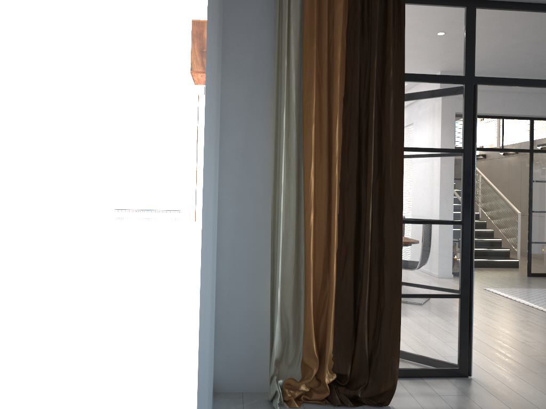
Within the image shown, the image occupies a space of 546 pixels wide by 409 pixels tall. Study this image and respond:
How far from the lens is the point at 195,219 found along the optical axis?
534 centimetres

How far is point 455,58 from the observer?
3.38m

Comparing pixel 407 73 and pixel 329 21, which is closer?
pixel 329 21

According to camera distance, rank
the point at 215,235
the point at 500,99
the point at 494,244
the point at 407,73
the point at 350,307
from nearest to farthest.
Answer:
the point at 215,235
the point at 350,307
the point at 407,73
the point at 500,99
the point at 494,244

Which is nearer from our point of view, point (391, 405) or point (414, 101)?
point (391, 405)

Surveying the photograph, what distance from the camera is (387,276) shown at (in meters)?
2.90

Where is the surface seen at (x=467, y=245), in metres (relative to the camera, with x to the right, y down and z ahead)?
(1.38, 0.38, 3.36)

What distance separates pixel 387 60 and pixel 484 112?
218 inches

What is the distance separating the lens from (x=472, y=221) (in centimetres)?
336

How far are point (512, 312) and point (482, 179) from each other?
564 centimetres

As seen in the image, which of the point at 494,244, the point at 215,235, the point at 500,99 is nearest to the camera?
the point at 215,235

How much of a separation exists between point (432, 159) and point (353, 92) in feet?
2.72

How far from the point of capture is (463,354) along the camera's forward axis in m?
3.36

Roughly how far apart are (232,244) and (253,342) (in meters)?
0.64

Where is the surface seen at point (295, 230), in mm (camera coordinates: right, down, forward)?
(139, 241, 2975)

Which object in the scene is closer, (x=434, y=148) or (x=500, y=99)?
(x=434, y=148)

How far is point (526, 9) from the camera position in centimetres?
341

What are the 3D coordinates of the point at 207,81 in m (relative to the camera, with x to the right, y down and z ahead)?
(-0.22, -0.38, 1.63)

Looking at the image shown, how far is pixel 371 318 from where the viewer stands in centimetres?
295

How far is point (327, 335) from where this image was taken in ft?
9.45

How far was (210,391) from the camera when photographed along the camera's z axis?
8.31 ft

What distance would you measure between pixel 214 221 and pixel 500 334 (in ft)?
11.1

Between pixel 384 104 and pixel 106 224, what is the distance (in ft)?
55.2
